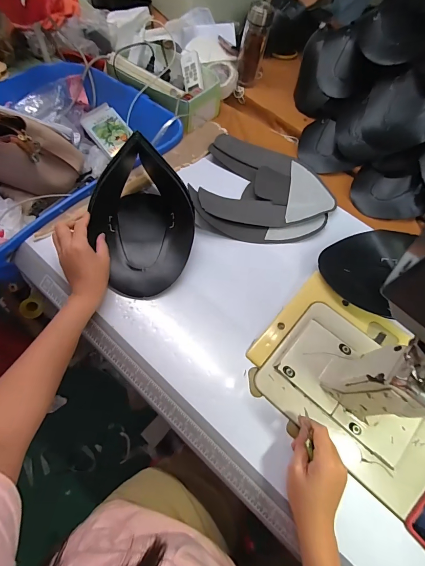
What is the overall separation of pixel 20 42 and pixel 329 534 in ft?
4.02

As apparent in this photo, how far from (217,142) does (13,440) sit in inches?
25.25

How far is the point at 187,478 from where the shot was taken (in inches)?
21.79

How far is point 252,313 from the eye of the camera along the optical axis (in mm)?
522

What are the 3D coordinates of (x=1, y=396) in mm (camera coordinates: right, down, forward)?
(-251, 135, 383)

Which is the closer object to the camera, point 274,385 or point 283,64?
point 274,385

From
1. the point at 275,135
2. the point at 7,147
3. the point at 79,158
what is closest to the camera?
the point at 7,147

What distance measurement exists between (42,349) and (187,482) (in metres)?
0.34

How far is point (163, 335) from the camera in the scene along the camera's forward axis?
492 millimetres

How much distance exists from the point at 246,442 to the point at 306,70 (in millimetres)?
992

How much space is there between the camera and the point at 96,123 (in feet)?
2.70

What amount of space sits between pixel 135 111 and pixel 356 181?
1.962 feet

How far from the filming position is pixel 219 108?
3.054 ft

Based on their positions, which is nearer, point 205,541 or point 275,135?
point 205,541

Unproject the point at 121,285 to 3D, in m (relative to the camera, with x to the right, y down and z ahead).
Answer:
(-0.144, 0.003, 0.507)

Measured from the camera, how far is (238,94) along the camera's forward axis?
3.188ft

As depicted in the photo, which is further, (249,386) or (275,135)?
(275,135)

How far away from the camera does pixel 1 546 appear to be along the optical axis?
23.2 cm

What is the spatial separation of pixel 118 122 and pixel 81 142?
0.369 feet

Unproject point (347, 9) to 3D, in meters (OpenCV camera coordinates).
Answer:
(0.594, -1.199, 1.388)

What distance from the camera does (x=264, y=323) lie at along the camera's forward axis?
1.699 ft

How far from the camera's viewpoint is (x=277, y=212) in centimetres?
63.9

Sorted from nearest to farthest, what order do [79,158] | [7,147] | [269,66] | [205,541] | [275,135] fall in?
1. [205,541]
2. [7,147]
3. [79,158]
4. [275,135]
5. [269,66]
